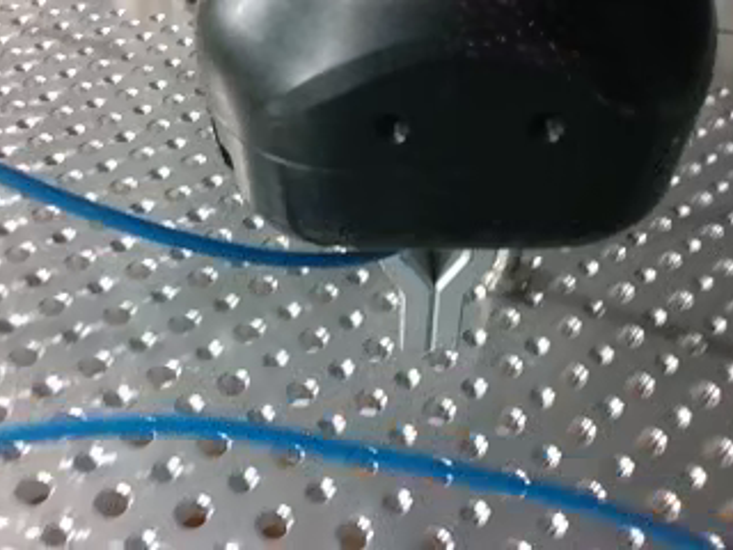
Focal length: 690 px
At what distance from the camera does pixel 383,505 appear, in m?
Approximately 0.179 m.
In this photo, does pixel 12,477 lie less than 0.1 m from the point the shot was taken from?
Nope.
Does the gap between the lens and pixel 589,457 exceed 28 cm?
Nope.
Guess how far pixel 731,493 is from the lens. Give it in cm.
Approximately 18.8 cm.
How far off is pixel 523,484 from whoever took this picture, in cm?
Approximately 18.4 cm.
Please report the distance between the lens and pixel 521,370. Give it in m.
Approximately 0.212 m.
